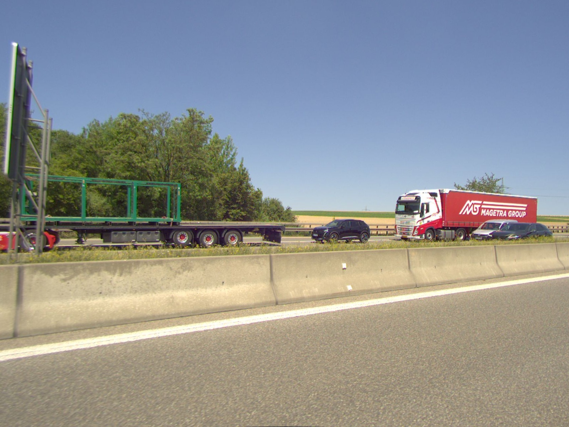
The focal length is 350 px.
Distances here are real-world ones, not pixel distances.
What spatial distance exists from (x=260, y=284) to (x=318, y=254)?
1375 millimetres

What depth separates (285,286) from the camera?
613cm

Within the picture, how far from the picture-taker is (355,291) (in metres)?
6.80

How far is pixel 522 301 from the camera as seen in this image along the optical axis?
20.7ft

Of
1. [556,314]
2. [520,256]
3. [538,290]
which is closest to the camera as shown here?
[556,314]

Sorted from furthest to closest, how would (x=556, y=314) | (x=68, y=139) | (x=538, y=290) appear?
(x=68, y=139) → (x=538, y=290) → (x=556, y=314)

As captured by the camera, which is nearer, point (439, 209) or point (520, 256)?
point (520, 256)

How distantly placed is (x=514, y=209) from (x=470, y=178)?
28532mm

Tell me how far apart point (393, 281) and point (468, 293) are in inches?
57.5

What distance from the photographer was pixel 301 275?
6.40 meters

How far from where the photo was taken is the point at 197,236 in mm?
17332

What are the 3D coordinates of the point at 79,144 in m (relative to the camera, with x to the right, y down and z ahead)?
(-19.76, -6.39, 33.99)

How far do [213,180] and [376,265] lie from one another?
1131 inches

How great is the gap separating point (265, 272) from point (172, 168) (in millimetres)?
32365

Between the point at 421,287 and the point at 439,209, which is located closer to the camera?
the point at 421,287

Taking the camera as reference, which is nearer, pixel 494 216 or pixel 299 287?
pixel 299 287

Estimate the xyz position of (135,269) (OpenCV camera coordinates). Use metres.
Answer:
(-2.13, 0.77, 5.01)

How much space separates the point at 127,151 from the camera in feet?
101

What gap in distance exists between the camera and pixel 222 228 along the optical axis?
18.1m

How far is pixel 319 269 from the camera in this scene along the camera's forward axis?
6627mm

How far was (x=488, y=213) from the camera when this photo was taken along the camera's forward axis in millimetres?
30286

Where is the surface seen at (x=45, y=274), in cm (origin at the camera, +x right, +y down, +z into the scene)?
(-303, 75, 445)

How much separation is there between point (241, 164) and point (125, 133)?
1215 cm
